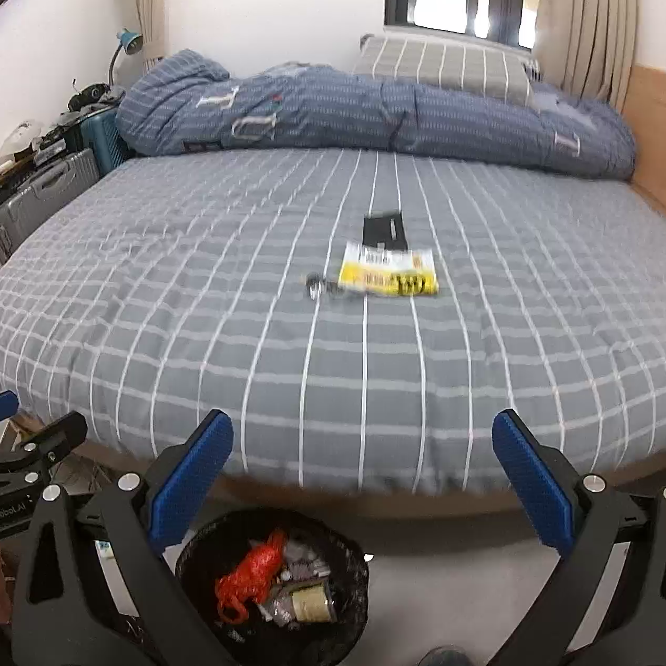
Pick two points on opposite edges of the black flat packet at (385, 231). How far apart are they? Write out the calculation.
Actual size ~ 6.0 cm
Edges: (362, 231), (403, 231)
Apparent size = 403 - 362 = 41 px
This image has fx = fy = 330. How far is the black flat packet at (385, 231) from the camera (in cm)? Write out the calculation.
Depth = focal length * actual size / apparent size = 330 * 6.0 / 41 = 48.3 cm
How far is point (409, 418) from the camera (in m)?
0.25
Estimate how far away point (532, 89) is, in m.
0.81
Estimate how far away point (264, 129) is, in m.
0.79
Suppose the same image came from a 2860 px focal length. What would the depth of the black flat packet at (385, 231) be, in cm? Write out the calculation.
Depth = focal length * actual size / apparent size = 2860 * 6.0 / 41 = 418.5 cm
